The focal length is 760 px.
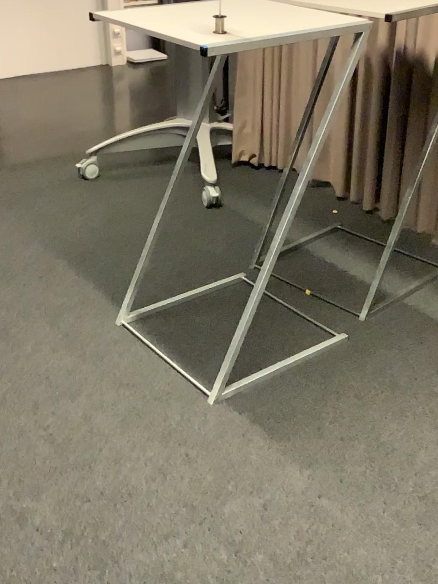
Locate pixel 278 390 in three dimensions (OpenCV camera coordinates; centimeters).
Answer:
(19, 31, 244)

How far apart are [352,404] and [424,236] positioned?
1214 mm

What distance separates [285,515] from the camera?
197 centimetres

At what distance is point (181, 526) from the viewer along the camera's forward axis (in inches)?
76.8

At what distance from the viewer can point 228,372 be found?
251 cm

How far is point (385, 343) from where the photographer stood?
8.77ft

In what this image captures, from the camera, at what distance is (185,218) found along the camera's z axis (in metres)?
3.59

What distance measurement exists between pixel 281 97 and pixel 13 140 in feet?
5.73

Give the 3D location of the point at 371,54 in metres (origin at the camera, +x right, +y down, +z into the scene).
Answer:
(0.66, -1.03, 3.24)

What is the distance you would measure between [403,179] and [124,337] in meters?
1.16

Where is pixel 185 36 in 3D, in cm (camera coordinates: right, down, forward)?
(-9, -68, 200)

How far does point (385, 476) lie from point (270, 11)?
1.42 m

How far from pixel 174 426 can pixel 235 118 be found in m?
2.32

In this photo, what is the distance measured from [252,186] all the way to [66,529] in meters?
2.44

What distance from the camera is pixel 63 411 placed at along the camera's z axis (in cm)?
236

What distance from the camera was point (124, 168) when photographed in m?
4.19

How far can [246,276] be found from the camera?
2.87 m

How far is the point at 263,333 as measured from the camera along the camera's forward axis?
8.91ft
